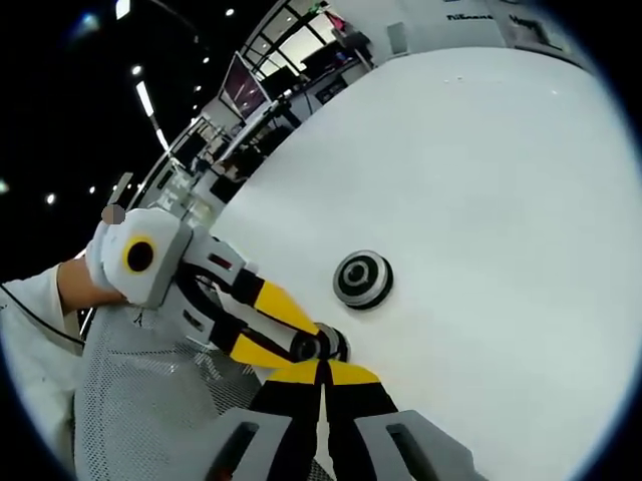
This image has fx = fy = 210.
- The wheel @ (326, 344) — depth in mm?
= 132
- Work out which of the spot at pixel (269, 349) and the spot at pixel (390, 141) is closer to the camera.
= spot at pixel (269, 349)
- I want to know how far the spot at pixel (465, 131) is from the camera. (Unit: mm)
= 172
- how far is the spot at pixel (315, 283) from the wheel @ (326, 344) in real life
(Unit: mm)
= 68
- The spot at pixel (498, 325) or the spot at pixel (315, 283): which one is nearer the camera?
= spot at pixel (498, 325)
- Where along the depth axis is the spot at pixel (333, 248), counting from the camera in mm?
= 200
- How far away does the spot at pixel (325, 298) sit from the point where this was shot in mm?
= 174
